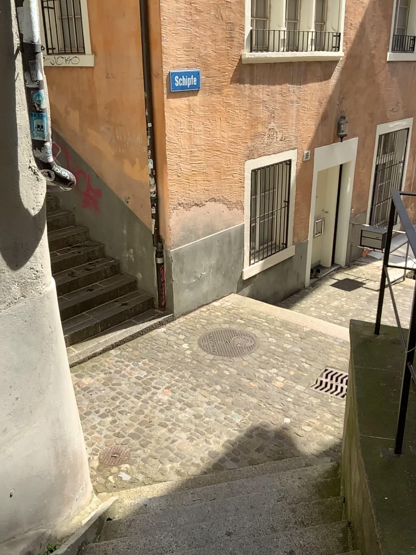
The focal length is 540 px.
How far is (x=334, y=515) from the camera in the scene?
9.30 ft

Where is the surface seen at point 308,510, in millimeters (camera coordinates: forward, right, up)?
(2926, 549, -1265)

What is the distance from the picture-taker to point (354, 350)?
10.7 ft

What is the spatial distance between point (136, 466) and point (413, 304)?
2.84 meters

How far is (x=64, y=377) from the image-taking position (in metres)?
2.88

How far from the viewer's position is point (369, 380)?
2.91 metres

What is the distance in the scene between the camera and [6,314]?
7.73 feet

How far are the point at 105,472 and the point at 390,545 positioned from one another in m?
2.74

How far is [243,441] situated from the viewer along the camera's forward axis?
474 centimetres

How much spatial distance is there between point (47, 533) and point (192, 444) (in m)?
2.06

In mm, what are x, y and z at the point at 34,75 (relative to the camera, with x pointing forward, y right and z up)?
(2135, -679, 790)

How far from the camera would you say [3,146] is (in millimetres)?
2142

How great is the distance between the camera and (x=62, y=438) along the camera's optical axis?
2.87 metres

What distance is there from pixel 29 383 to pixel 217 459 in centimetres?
226

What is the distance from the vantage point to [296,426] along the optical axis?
4919 millimetres

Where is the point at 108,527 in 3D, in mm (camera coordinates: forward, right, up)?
(3168, -586, -1472)
